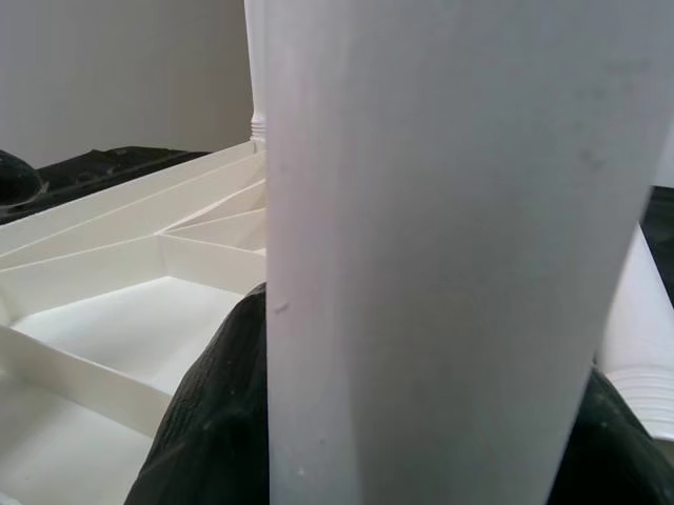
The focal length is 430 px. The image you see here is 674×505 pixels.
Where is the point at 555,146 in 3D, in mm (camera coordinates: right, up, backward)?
(25, 11, -48)

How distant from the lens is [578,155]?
0.160ft

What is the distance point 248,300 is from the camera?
74mm

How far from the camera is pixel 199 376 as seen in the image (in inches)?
2.49

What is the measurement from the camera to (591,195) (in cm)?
5.1

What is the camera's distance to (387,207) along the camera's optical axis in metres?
0.051

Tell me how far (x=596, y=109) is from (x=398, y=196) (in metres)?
0.024

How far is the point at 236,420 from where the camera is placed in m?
0.057

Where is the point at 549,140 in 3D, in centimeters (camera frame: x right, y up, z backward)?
(2.4, 1.2, -4.8)

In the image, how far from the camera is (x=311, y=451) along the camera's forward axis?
0.057 metres

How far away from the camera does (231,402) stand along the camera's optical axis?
2.32 inches

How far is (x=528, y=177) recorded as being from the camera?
49 millimetres

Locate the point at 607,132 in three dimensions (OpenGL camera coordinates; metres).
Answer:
(0.031, 0.013, -0.048)
